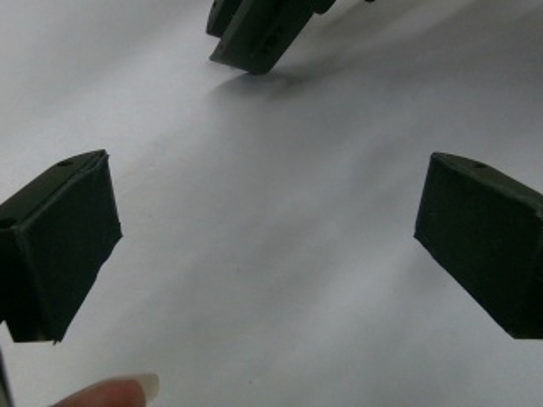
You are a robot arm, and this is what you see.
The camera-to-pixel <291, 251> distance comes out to five inches.
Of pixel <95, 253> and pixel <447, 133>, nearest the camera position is pixel <95, 253>.
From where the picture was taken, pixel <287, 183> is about six inches away.
